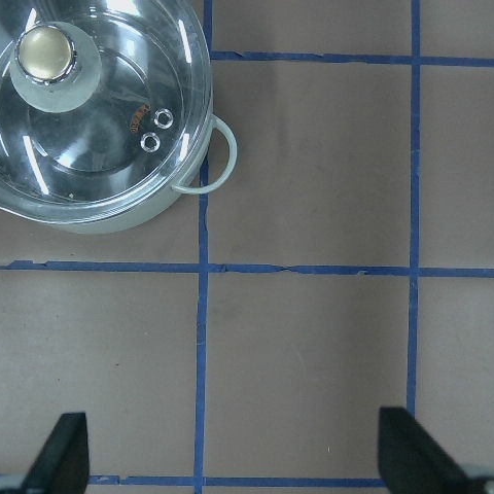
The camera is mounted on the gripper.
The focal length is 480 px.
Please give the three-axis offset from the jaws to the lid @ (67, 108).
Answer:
The gripper-frame move from the fingertips to the lid @ (67, 108) is 11.1 cm to the left, 14.5 cm up and 22.0 cm forward.
